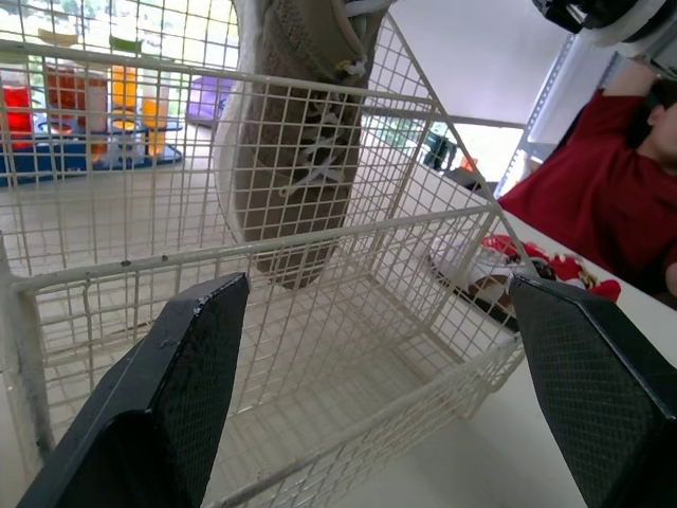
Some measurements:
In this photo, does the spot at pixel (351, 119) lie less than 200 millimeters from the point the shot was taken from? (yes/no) No
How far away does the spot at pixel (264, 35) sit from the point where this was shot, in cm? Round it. Depth: 22 centimeters.
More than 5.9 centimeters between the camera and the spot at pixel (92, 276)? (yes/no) Yes
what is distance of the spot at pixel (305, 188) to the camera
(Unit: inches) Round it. I'd estimate 11 inches.
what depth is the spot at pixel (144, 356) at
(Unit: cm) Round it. Its depth is about 6 centimeters.
